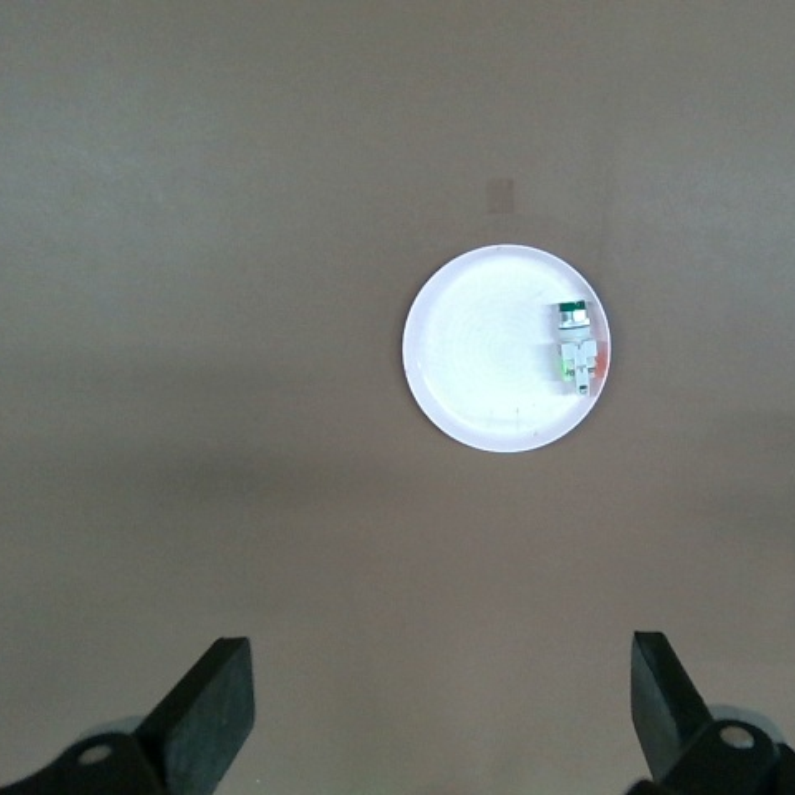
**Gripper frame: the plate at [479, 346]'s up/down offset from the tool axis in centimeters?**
I'd say 7.7 centimeters up.

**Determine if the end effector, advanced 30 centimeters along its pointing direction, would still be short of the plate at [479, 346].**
Yes.

